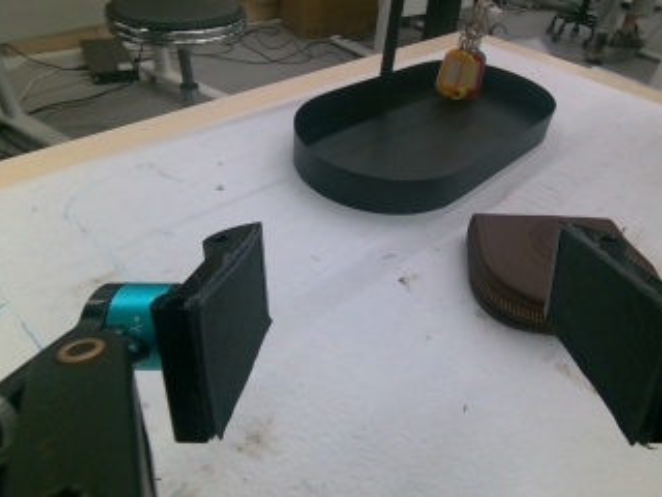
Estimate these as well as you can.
Which is closest to the camera between the point at (x=526, y=117) and the pouch near (x=514, y=257)?
pouch near (x=514, y=257)
What depth would a depth sensor at the camera report for the point at (x=427, y=444) in inches? No need to be exact. Digits only.
8
Camera-to-point at (x=162, y=137) range in inches? No need to be exact. Digits only.
16
Find the distance between the pouch near (x=514, y=257) and the point at (x=431, y=419). I need it in inches. No need to be exact. Digits only.
4
Estimate the real-world distance between the point at (x=352, y=245) and the point at (x=402, y=375). I need it in inches. No need to be exact. Digits only.
4
How far into the scene is the point at (x=431, y=419), counting from the camera in inches? No need to be exact. Digits only.
8
Let me know the depth of the point at (x=402, y=375). I need it in inches. No need to be exact. Digits only.
9
